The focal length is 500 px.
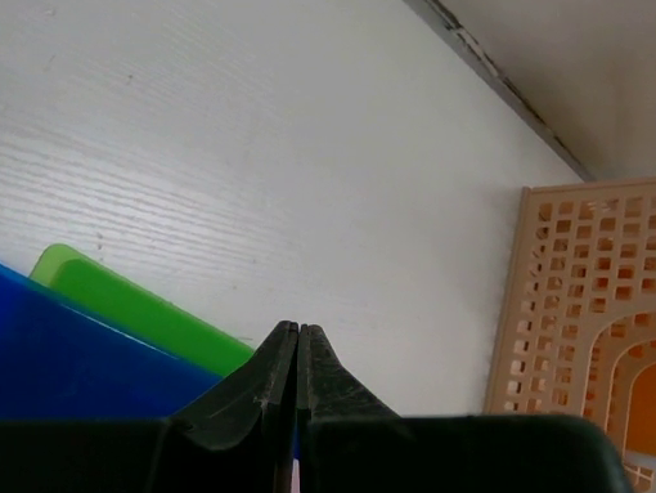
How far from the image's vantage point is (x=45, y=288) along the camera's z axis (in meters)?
0.204

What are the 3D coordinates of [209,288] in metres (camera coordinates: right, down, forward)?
(-0.063, 0.023, 0.265)

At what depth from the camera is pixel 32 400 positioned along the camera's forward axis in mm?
197

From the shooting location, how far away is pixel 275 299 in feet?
0.978

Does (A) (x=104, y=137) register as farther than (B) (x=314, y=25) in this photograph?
No

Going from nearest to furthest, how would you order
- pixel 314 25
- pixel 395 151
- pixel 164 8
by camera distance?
pixel 164 8
pixel 314 25
pixel 395 151

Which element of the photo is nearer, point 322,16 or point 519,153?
point 322,16

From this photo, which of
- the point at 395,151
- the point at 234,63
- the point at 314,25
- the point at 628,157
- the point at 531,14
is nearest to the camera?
the point at 234,63

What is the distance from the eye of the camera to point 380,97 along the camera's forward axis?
0.375 meters

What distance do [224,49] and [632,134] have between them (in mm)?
567

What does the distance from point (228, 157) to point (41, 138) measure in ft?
0.308

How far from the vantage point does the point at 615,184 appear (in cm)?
49.5

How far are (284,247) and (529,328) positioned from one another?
0.308 meters

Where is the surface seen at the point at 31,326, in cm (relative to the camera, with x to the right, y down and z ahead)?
(-12.0, 3.2, 19.8)

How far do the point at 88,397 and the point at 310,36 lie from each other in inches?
9.69

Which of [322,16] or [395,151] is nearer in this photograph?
[322,16]

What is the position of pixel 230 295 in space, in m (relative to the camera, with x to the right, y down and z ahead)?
(-0.053, 0.027, 0.275)

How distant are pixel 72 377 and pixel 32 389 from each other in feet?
0.052

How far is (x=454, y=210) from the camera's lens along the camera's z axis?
0.449 meters

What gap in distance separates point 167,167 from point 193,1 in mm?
89

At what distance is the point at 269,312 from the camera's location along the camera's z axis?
0.294 m

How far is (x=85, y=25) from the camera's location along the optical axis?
0.734 ft

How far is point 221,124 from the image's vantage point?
274 millimetres
